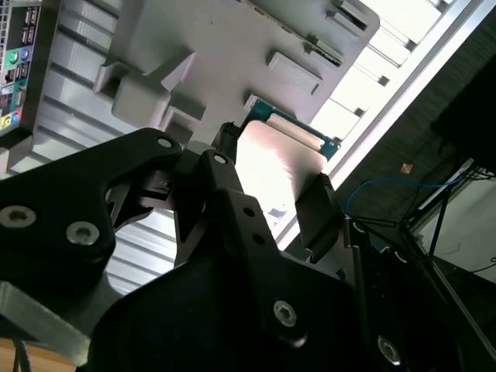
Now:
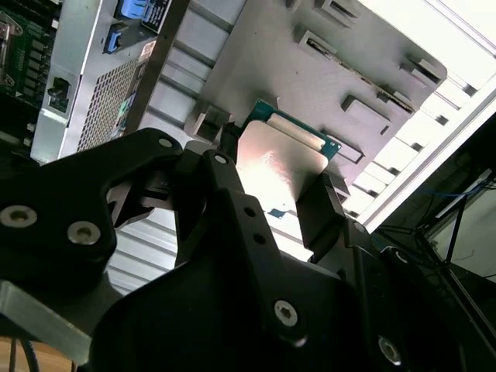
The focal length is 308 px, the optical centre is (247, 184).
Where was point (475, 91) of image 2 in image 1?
[415, 45]
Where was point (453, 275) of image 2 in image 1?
[437, 269]
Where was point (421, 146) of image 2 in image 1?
[362, 111]
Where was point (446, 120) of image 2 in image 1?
[387, 80]
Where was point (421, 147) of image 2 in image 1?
[363, 112]
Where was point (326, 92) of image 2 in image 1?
[247, 46]
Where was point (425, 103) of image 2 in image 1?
[361, 59]
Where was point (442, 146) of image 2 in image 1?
[385, 110]
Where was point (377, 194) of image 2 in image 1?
hidden
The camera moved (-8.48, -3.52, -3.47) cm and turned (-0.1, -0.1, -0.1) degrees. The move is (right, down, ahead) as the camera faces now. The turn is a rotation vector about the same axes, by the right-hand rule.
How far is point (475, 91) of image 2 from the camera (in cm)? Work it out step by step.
Match in image 1: (415, 45)
Lens distortion: small
Without the rotation = (415, 45) rotated by (0.1, 0.1, 0.1) degrees = (416, 45)
Disparity in x = 416 - 475 = -59 px
Pixels from centre = 416 - 247 = 169 px
Depth = (focal length × move right - pixels from centre × move ahead) / disparity = (308 × (-8.48) - 169 × (-3.47)) / (-59) = (-2611.84 - (-586.43)) / (-59) = -2025.41 / (-59) = 34.3 cm
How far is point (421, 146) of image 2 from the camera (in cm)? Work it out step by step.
Match in image 1: (362, 111)
Lens distortion: small
Without the rotation = (362, 111) rotated by (0.1, 0.1, 0.1) degrees = (363, 111)
Disparity in x = 363 - 421 = -58 px
Pixels from centre = 363 - 247 = 116 px
Depth = (focal length × move right - pixels from centre × move ahead) / disparity = (308 × (-8.48) - 116 × (-3.47)) / (-58) = (-2611.84 - (-402.52)) / (-58) = -2209.32 / (-58) = 38.1 cm
